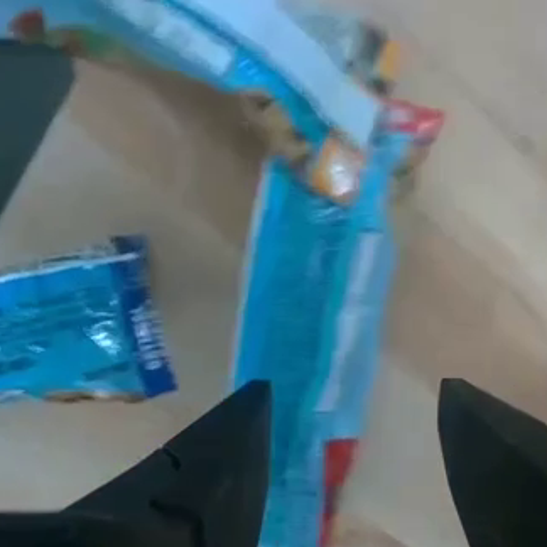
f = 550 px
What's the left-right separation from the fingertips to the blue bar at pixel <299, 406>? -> Left 0.012 metres
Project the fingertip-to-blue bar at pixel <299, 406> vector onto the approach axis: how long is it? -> 0.021 metres
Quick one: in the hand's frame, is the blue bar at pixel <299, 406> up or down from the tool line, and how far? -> Down 0.014 metres
